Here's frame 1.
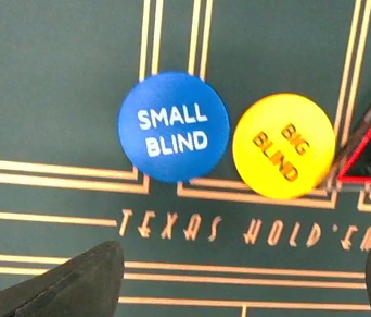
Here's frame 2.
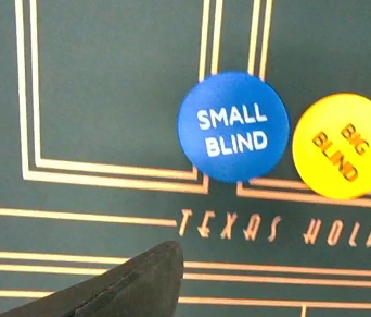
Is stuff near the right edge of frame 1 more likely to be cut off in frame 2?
yes
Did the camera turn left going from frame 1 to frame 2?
yes
